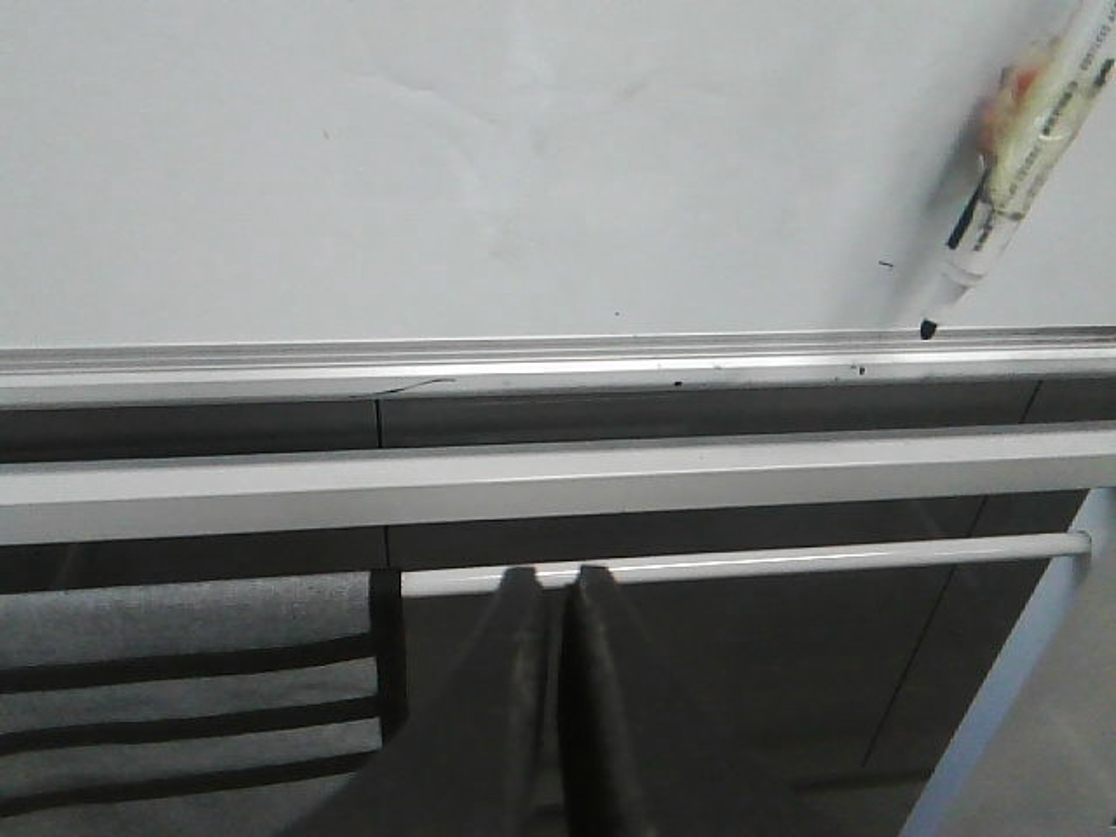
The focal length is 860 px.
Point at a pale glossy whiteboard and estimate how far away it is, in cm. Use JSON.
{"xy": [361, 170], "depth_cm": 23.3}
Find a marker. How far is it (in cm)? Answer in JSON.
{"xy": [1036, 114], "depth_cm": 22.8}
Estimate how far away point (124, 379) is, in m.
0.254
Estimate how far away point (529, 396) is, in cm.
28.4
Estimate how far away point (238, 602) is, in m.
0.317
